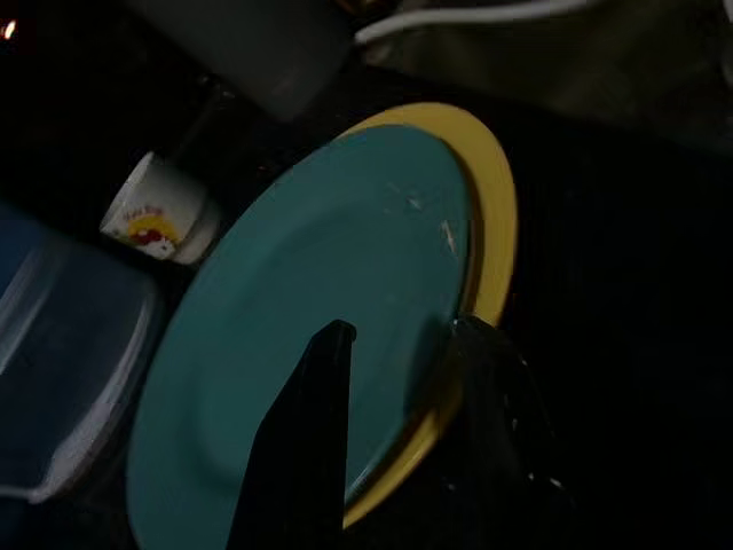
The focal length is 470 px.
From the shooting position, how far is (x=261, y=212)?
0.926 ft

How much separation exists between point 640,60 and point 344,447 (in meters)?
0.53

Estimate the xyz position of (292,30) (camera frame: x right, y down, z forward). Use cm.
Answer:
(-6.1, -19.3, 36.7)

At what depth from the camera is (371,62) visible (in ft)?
1.32

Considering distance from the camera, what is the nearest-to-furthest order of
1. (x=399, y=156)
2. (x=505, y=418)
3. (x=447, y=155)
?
(x=505, y=418) → (x=447, y=155) → (x=399, y=156)

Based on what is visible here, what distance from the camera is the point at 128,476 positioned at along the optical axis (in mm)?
221

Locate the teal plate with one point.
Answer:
(298, 344)

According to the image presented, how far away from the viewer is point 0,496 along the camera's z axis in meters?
0.37

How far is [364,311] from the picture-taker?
0.19 m

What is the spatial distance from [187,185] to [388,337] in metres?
0.31

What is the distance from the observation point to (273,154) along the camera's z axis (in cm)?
41.7

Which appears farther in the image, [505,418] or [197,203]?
[197,203]

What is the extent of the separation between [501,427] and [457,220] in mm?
94

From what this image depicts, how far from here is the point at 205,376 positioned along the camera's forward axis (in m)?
0.25

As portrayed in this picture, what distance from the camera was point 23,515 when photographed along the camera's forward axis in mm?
393

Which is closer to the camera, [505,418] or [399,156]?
[505,418]

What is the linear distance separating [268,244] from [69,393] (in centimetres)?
23.9

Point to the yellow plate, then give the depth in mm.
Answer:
(488,218), 151 mm

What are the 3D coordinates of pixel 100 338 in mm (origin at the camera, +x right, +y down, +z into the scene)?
(-227, 56, 389)
